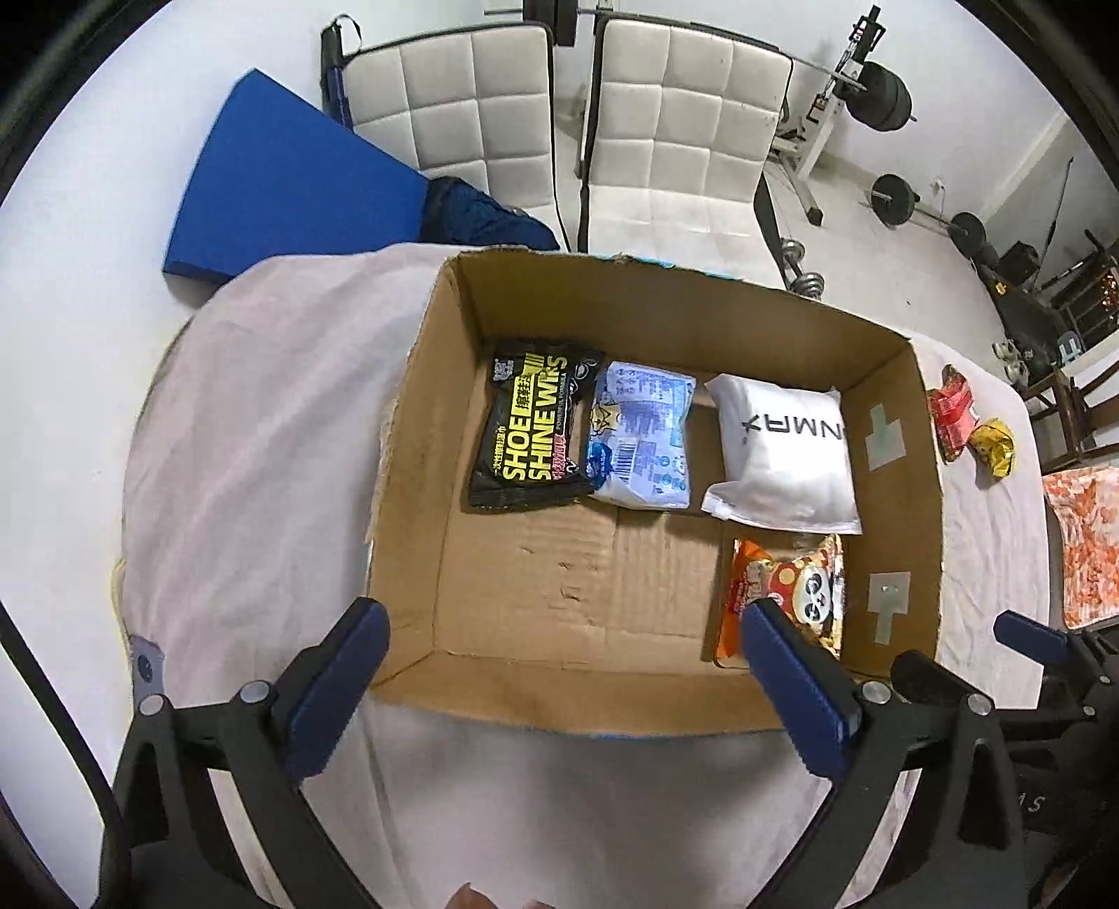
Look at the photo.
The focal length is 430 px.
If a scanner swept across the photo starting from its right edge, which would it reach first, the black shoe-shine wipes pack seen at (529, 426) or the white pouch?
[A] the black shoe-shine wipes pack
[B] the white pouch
[B]

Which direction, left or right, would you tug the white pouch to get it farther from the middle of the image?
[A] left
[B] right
[B]

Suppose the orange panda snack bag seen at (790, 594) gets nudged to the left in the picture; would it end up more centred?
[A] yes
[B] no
[A]

